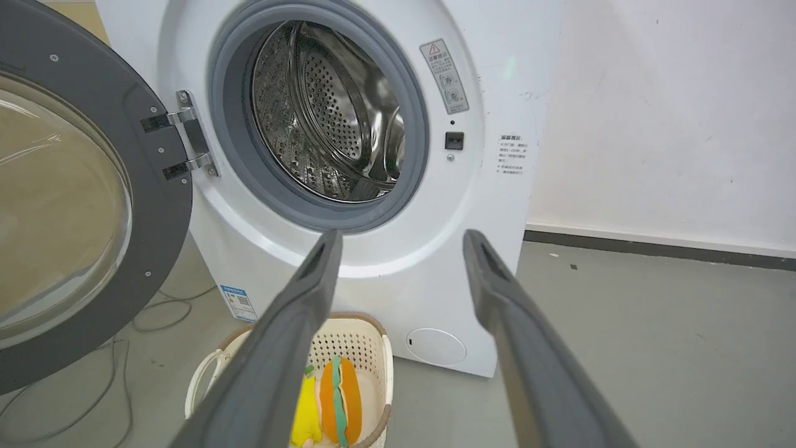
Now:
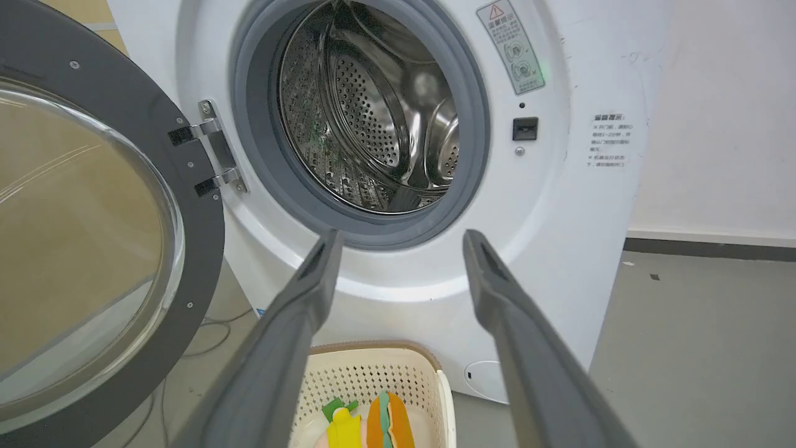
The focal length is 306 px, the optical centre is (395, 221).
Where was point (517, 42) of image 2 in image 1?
[449, 74]
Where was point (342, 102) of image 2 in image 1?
[310, 95]
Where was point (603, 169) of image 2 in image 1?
[508, 175]
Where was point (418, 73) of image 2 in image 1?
[380, 77]
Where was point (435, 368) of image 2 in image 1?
[381, 335]
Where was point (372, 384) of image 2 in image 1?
[326, 351]
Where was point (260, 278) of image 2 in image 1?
[225, 255]
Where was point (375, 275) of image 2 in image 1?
hidden
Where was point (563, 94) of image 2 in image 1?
[481, 117]
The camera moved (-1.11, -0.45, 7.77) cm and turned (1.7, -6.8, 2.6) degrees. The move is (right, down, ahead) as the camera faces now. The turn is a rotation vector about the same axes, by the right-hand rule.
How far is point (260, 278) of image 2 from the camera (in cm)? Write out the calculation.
In image 1: (225, 255)
Lens distortion: small
Corrected for the turn = (225, 255) rotated by (-1.7, 6.8, -2.6) degrees = (271, 269)
Shift in x = 271 - 260 = 11 px
Pixels from centre = 271 - 395 = -124 px
Depth = (focal length * move right - pixels from centre * move ahead) / shift = (306 * (-1.11) - (-124) * 7.77) / 11 = (-339.66 - (-963.48)) / 11 = 623.82 / 11 = 56.7 cm
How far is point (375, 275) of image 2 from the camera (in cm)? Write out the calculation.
In image 1: hidden, so can't triangulate
Depth ≈ 46.8 cm
